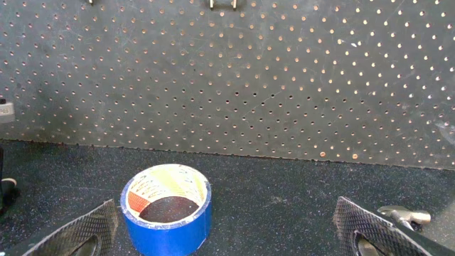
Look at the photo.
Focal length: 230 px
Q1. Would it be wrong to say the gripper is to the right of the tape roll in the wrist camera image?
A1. No

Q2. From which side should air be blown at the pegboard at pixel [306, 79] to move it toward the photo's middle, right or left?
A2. Right

